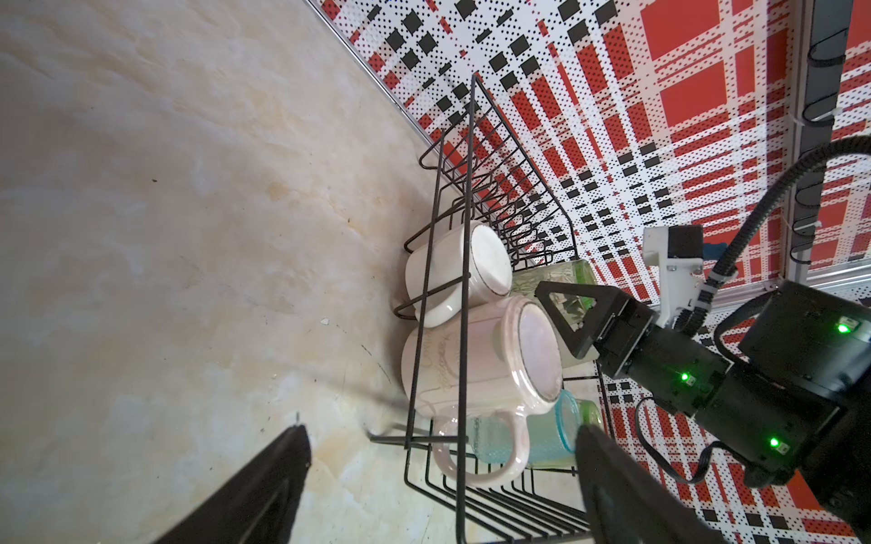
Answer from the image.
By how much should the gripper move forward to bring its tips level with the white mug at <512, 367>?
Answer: Roughly 4.0 in.
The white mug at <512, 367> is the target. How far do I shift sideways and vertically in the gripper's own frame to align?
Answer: Go 2.0 in right and 2.6 in down.
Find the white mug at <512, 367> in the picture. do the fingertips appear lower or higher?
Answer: The fingertips are lower in the picture.
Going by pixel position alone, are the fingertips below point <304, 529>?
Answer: No.
